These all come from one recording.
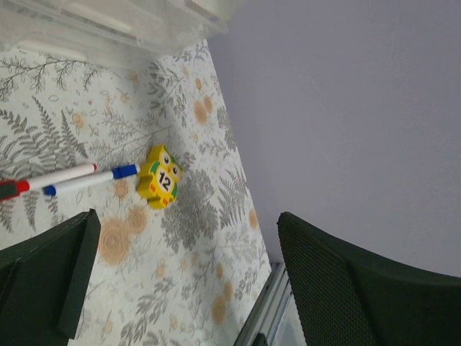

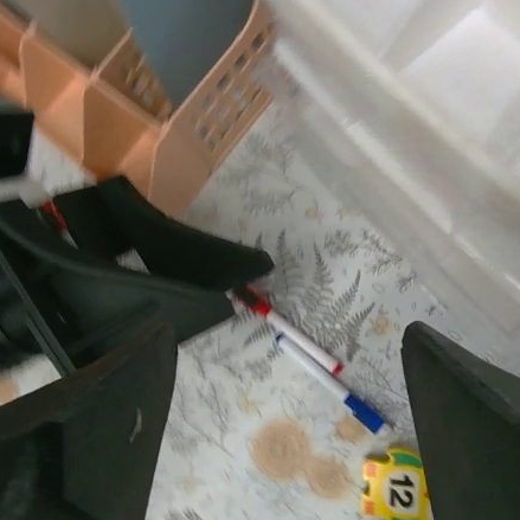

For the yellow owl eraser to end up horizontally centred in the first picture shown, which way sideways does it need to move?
right

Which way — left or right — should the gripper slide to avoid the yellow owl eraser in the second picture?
left

